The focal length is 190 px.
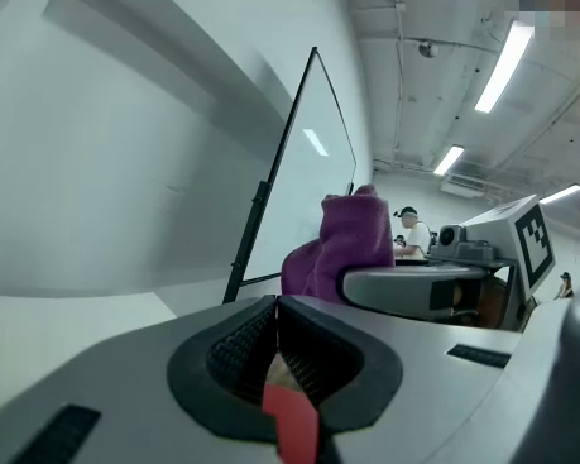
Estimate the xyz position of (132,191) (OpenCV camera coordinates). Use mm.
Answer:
(-470, -107, 453)

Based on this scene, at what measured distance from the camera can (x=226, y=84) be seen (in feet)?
1.819

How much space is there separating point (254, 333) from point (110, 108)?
618 millimetres

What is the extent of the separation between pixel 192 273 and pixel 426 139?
4.255 metres

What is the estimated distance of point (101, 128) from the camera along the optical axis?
31.3 cm

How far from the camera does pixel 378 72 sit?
1.791 m

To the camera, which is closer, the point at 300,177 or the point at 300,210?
the point at 300,177

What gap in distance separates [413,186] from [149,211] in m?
5.256

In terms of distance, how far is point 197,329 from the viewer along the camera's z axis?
0.068 m

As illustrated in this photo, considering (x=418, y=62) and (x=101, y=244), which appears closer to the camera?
(x=101, y=244)

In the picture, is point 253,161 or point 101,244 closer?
point 101,244

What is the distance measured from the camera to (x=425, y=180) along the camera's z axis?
418.8 centimetres

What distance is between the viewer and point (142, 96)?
0.365 m

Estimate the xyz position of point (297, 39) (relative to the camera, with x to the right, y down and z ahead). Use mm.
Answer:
(57, -903, 638)

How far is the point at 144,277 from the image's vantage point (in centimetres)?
57.8

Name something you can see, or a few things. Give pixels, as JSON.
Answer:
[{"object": "book", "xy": [295, 438]}]

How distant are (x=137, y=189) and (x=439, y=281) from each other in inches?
26.63

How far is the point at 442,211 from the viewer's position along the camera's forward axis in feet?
13.243
